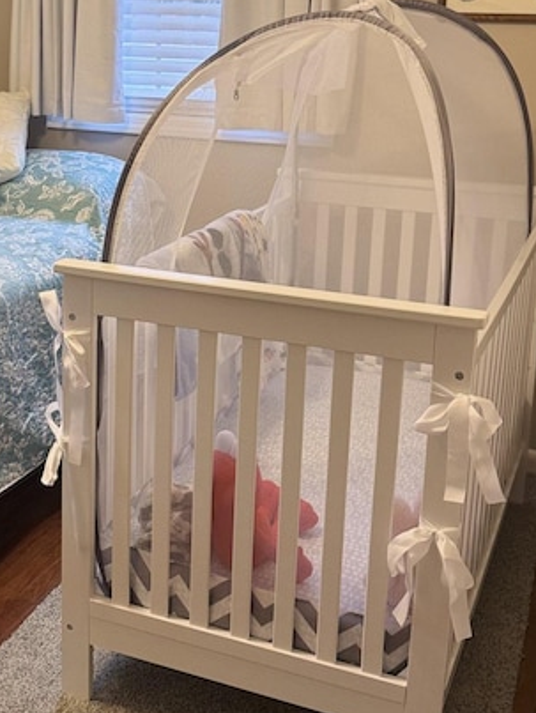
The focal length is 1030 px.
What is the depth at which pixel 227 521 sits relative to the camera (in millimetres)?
2100

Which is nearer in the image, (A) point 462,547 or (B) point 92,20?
(A) point 462,547

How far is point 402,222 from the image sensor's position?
290 cm

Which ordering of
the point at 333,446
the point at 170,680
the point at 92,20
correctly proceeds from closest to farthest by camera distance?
the point at 333,446
the point at 170,680
the point at 92,20

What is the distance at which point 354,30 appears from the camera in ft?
7.32

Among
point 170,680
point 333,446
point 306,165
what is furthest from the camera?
point 306,165

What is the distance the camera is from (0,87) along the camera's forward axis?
3.69m

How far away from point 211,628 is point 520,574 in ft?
3.42

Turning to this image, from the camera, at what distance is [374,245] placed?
2.90 m

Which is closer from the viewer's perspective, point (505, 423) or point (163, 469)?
point (163, 469)

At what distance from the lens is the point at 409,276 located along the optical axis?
2910 mm

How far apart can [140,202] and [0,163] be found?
1394mm

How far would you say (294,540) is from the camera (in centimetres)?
195

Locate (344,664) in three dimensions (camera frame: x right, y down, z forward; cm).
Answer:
(13, 56, 198)

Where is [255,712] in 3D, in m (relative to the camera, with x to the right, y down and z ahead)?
(-0.03, 0.73, 2.21)

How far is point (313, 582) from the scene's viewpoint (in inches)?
81.5

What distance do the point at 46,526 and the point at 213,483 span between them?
1.05m

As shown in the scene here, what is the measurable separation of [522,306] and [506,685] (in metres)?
0.86

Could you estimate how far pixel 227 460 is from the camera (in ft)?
6.98

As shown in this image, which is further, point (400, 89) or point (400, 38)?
point (400, 89)

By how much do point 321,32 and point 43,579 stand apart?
1523 millimetres

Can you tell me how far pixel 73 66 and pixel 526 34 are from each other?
1.49 m

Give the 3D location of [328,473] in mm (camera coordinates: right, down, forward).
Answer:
(104, 206, 1887)
